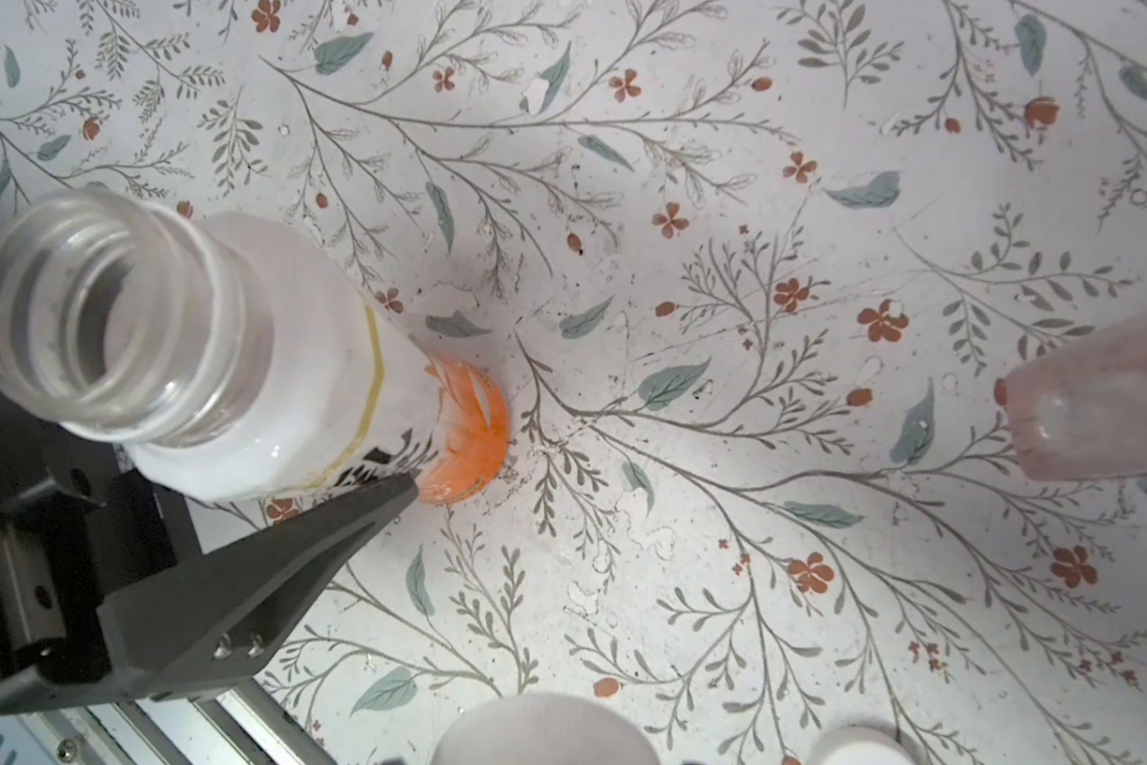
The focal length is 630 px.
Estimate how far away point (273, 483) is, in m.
0.136
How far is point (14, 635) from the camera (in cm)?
14.4
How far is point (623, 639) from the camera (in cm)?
25.7
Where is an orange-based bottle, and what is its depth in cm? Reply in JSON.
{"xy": [192, 339], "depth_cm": 11.3}
